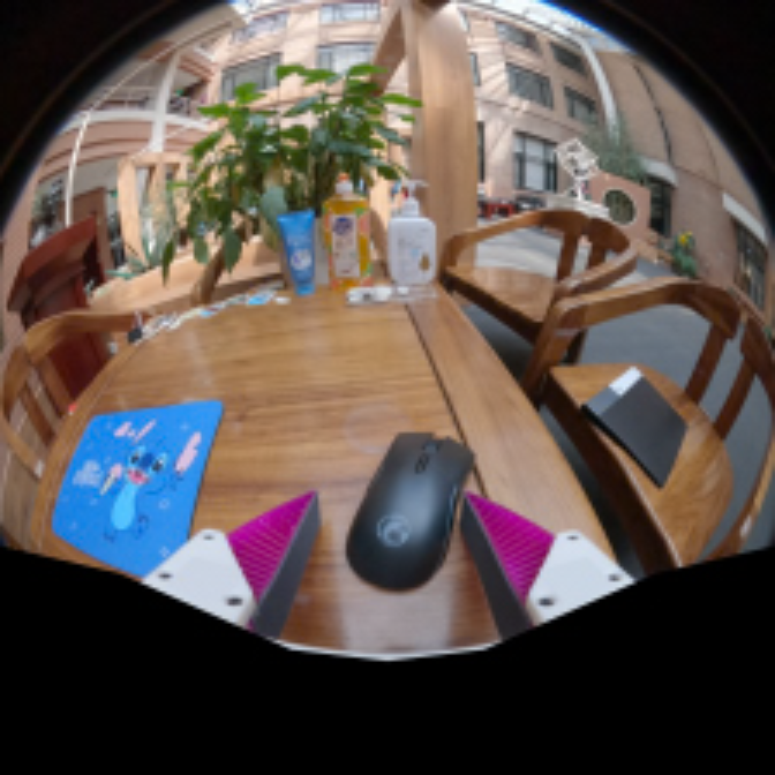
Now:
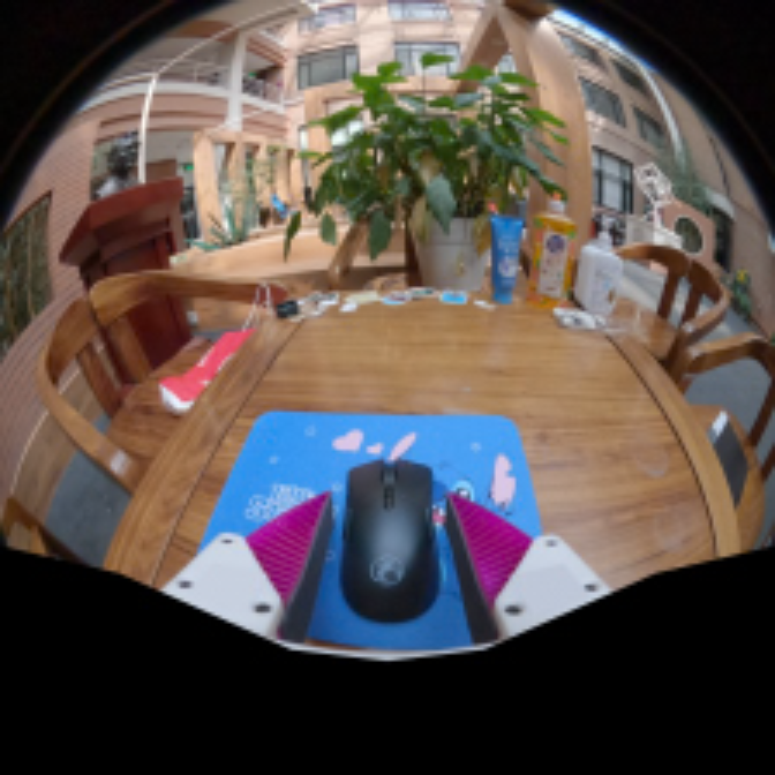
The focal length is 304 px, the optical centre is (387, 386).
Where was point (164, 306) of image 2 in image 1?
[85, 341]
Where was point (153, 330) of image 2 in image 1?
[79, 364]
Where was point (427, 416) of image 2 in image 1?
[169, 407]
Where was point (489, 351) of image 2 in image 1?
[251, 343]
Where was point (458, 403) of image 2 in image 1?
[196, 393]
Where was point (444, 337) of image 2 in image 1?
[223, 338]
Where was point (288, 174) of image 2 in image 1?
hidden
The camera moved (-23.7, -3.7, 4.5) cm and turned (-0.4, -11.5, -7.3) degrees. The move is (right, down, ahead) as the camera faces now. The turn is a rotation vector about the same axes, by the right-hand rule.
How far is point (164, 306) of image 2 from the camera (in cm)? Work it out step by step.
Match in image 1: (85, 341)
Lens distortion: too large to triangulate
Depth ≈ 128.2 cm
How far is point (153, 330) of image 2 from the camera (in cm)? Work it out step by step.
Match in image 1: (79, 364)
Lens distortion: too large to triangulate
Depth ≈ 125.9 cm
